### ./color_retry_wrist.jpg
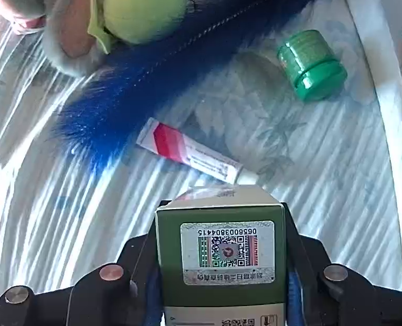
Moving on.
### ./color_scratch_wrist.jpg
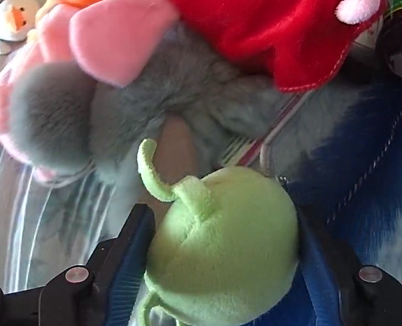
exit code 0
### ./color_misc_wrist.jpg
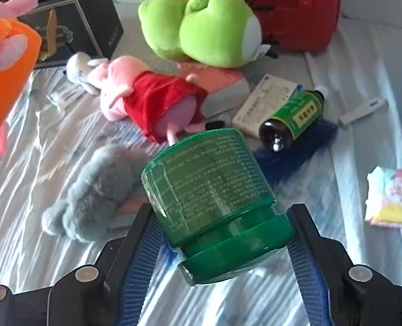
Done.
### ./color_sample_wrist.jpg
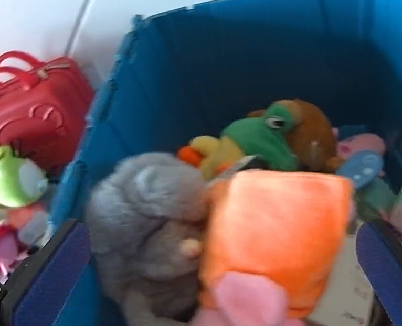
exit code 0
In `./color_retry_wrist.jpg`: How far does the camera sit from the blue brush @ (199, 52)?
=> 24cm
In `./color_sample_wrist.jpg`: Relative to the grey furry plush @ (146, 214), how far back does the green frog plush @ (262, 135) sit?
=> 15cm
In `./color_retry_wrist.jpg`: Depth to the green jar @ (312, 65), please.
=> 21cm
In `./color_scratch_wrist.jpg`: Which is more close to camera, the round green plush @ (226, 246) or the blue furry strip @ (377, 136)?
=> The round green plush
